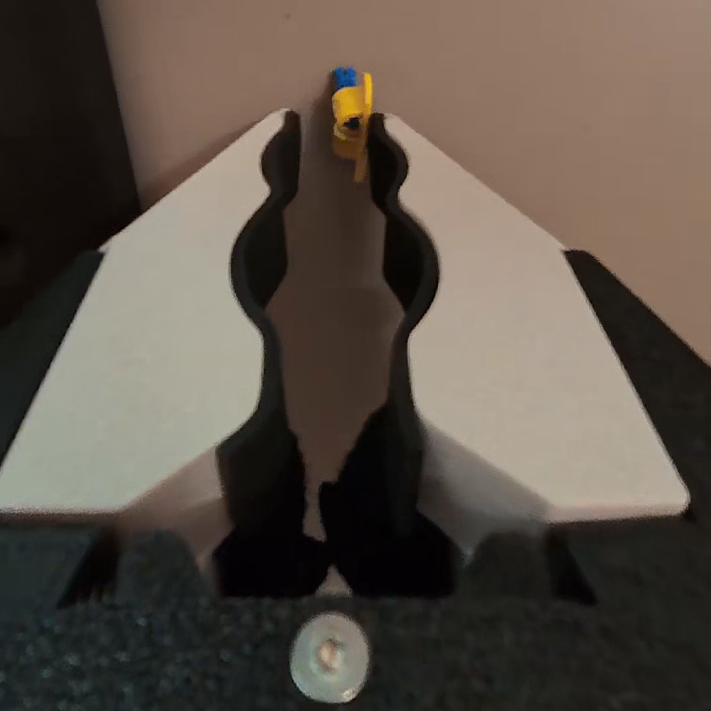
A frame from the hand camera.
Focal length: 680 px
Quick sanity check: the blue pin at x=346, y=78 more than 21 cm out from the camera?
no

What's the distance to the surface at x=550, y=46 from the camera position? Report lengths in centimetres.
14.0

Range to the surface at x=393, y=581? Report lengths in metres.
0.205

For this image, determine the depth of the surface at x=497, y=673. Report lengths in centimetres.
5.6

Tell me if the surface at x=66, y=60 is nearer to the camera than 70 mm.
no

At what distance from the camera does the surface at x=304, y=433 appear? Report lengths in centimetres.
18.7

